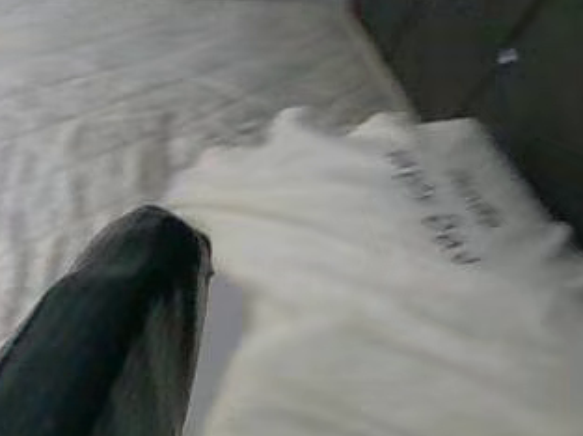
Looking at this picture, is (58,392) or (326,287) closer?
(58,392)

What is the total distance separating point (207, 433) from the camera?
44.3 cm

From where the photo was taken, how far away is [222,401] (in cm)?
44.7

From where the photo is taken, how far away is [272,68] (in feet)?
3.74

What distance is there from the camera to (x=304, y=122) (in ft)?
2.17

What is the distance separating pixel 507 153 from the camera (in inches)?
29.58

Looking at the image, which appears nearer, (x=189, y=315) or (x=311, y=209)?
(x=189, y=315)

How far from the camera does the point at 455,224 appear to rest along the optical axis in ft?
1.67

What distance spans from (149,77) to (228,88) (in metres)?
0.11

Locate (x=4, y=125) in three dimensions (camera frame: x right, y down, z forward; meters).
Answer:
(-0.338, -0.110, 0.930)

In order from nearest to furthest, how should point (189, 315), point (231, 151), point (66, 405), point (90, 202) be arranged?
point (66, 405)
point (189, 315)
point (231, 151)
point (90, 202)

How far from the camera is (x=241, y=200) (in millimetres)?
598

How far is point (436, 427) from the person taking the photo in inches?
14.90

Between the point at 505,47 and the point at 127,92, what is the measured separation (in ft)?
1.69

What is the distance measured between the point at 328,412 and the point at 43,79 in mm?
788

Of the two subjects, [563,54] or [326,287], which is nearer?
[326,287]

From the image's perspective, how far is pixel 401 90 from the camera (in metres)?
1.09

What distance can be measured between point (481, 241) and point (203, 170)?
28.1 centimetres

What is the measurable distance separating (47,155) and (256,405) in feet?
1.79

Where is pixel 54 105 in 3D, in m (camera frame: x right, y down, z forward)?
(-0.296, -0.142, 0.982)

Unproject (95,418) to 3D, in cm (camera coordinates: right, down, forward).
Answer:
(-1.6, 1.7, 6.4)

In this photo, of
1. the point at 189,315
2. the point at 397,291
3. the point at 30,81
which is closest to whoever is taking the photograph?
the point at 189,315

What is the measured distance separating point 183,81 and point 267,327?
0.68 metres
